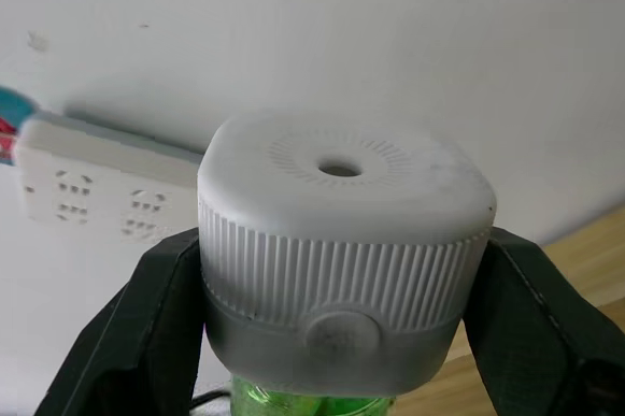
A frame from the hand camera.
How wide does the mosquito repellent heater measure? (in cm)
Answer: Approximately 5.1 cm.
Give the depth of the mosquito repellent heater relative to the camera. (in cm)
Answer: I'd estimate 6.7 cm.
